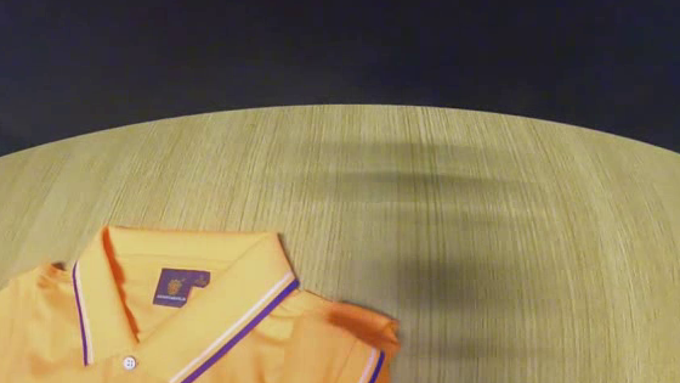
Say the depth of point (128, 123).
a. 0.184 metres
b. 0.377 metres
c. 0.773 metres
b
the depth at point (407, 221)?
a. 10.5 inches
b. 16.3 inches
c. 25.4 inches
a
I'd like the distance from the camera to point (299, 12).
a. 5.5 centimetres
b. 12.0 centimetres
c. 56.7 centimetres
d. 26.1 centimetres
d
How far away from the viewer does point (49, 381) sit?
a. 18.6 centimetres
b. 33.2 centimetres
a
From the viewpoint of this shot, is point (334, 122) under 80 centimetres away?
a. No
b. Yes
b
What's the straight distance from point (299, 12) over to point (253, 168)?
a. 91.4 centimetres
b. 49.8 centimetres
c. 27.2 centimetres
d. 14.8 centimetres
d
